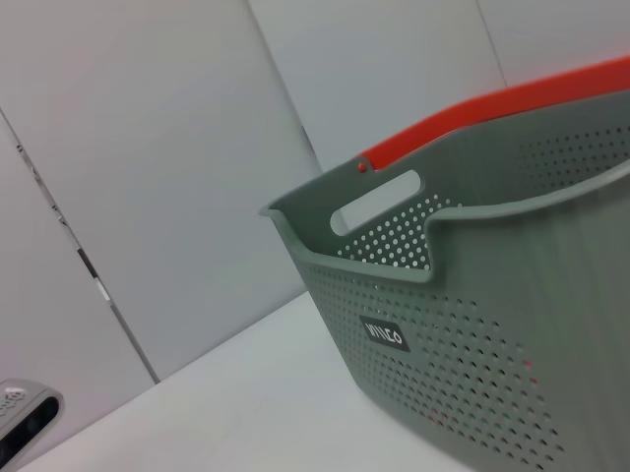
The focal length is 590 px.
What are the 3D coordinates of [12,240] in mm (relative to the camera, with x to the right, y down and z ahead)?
(-401, 4, 781)

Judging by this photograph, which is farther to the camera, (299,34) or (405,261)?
(299,34)

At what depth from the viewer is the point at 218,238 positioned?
890mm

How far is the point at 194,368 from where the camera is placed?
85.5cm

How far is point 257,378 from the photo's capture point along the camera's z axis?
2.370 feet

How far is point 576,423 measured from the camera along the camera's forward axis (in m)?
0.286

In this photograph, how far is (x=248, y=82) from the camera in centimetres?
89.1

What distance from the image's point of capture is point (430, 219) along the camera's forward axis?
0.277 metres

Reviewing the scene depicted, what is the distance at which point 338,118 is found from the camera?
33.17 inches

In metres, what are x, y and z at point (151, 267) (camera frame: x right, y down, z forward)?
(-0.243, 0.043, 0.854)

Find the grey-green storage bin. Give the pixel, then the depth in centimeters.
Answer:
(492, 325), 29.8 centimeters

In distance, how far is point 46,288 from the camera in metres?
0.802

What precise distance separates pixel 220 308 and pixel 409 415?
19.52 inches

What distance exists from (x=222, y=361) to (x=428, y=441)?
1.441 feet

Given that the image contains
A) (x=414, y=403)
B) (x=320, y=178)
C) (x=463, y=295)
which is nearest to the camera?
(x=463, y=295)

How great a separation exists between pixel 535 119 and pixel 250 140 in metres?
0.464

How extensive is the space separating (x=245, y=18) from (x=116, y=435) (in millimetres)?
604

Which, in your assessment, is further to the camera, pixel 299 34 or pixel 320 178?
pixel 299 34
